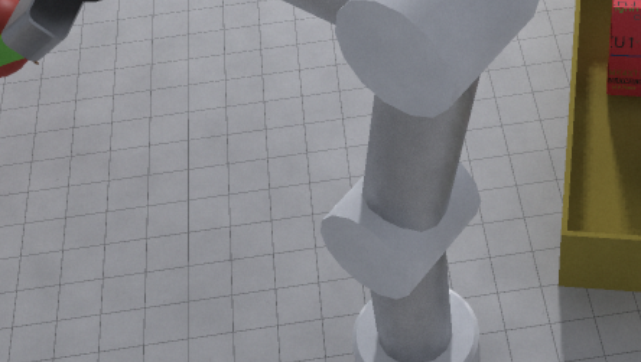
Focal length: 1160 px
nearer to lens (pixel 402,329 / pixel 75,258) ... Pixel 402,329
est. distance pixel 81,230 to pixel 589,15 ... 0.560 metres
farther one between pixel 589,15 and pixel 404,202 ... Pixel 589,15
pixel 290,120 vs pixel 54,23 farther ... Pixel 290,120
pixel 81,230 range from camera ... 1.111 metres
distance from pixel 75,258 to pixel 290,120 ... 0.246 metres
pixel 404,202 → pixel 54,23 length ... 0.364 metres
